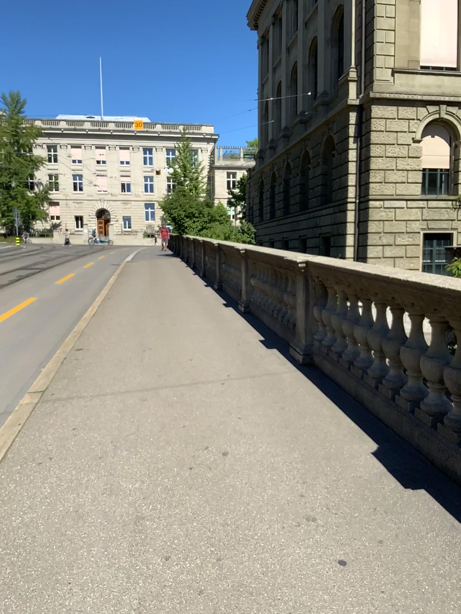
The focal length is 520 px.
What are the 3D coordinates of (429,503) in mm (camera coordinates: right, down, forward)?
(981, 983, 2557)

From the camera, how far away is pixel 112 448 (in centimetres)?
336

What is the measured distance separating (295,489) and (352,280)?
1.78 meters

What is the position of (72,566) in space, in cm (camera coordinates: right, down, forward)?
(-68, 111, 220)

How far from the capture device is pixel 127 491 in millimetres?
2801

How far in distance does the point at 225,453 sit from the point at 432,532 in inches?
50.9

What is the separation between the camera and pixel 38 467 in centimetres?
311

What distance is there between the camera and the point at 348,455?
3.10 m

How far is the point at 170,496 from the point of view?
273 cm

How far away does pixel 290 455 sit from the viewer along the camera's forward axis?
10.3ft

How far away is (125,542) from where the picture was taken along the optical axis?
92.6 inches

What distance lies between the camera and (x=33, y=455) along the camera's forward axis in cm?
327

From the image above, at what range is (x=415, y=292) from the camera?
9.91 feet

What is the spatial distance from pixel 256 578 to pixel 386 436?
158cm

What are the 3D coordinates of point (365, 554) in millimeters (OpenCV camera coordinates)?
(569, 1062, 2203)

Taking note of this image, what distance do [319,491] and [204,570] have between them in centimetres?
82
